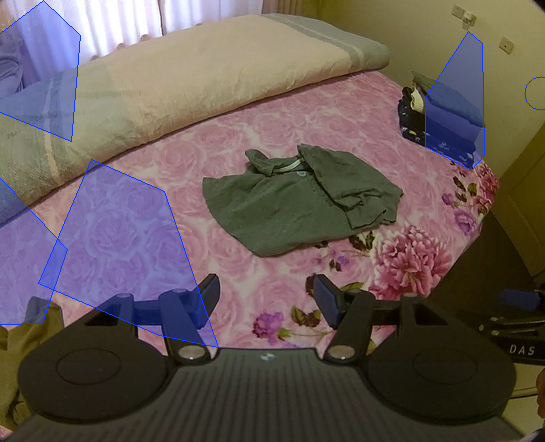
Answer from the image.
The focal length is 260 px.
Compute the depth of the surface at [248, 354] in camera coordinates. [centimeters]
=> 6.1 centimetres
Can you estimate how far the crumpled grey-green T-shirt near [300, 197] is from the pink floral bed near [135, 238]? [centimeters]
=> 36.9 centimetres
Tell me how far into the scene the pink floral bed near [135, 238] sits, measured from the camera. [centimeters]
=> 48.2 centimetres
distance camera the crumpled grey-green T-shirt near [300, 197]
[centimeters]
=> 57.0 centimetres
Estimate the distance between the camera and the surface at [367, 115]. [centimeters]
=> 79.7 centimetres
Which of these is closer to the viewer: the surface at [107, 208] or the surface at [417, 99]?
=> the surface at [107, 208]
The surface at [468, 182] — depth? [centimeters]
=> 68.4 centimetres
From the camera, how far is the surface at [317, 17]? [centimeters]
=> 164.8 centimetres
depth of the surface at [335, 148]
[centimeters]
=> 67.9 centimetres
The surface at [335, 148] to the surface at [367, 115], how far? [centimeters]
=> 25.2 centimetres
